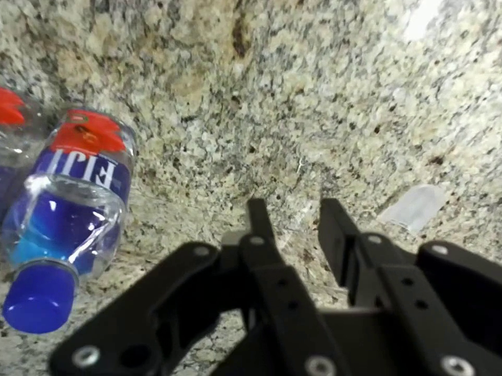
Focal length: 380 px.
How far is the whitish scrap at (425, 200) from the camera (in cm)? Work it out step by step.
True size ≈ 6.4 cm
Endpoints: (397, 224), (444, 185)
Apparent size = √((444 - 397)² + (224 - 185)²) = 61 px
Depth = focal length · true size / apparent size = 380 · 6.4 / 61 = 39.9 cm
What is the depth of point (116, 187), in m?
0.246
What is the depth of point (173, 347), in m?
0.104
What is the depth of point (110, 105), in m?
0.316
